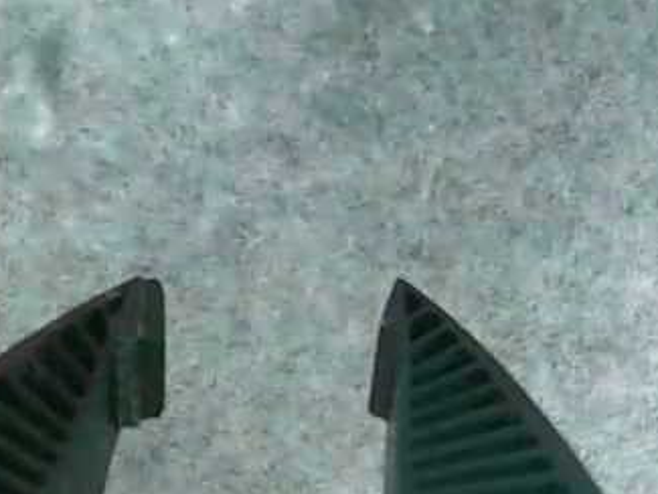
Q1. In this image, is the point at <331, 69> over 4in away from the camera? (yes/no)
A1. Yes

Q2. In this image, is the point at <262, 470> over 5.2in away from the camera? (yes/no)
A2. Yes

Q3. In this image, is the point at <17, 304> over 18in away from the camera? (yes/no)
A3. No

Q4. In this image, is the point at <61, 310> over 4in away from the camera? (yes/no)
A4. Yes

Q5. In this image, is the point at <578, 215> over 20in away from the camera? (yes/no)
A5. No

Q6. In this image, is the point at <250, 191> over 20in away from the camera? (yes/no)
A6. No

